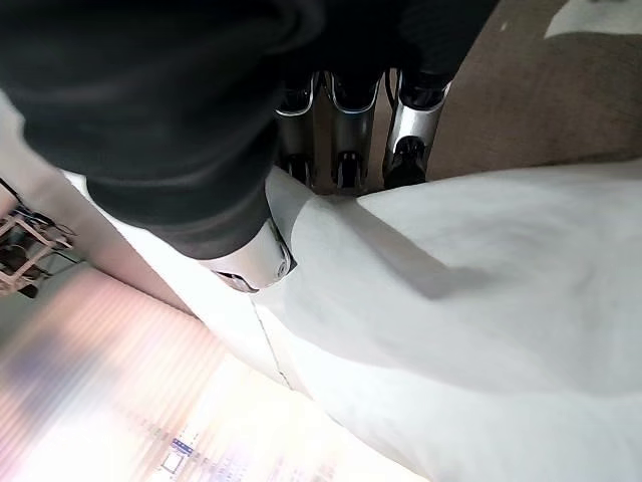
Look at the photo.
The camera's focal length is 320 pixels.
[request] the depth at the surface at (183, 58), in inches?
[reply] That's 2.5 in.
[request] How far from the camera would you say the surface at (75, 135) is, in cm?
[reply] Roughly 7.3 cm.
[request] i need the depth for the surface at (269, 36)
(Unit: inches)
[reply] Around 2.9 in.
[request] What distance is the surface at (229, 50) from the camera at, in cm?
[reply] About 6.9 cm.
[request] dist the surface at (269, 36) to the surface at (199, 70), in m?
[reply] My estimate is 0.020 m.
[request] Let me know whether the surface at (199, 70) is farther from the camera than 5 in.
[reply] no
